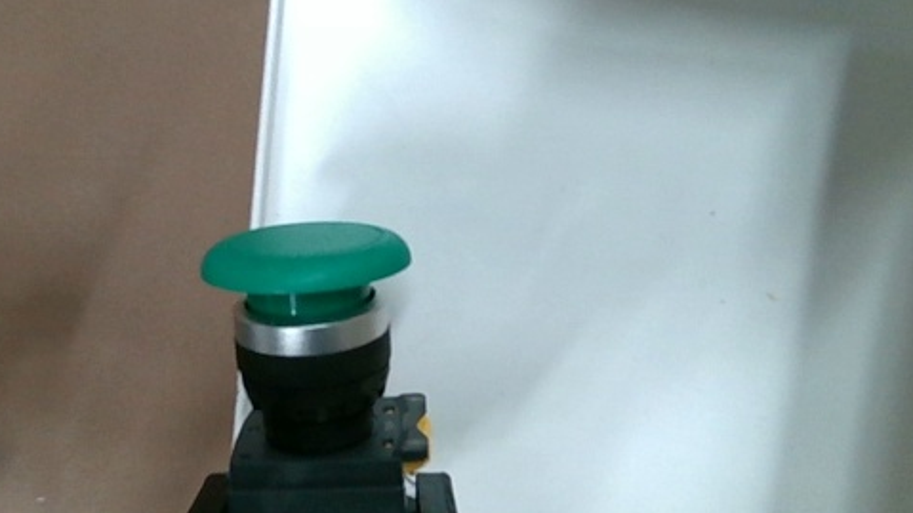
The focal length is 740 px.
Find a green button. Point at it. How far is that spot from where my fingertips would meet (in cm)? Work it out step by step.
Where the fingertips would meet: pixel (326, 512), depth ~ 16.4 cm
Green button: pixel (307, 262), depth ~ 13.7 cm
Forward = object depth - fingertip depth = 13.7 - 16.4 = -2.7 cm
Right of the fingertips ~ -0.2 cm
Down from the fingertips ~ -5.6 cm
Straight-line distance = sqrt(forward**2 + right**2 + down**2) = sqrt((-2.7)**2 + (-0.2)**2 + (-5.6)**2) = 6.2 cm
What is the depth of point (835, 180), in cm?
19.1
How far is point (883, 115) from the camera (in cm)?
18.3
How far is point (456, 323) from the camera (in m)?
0.209
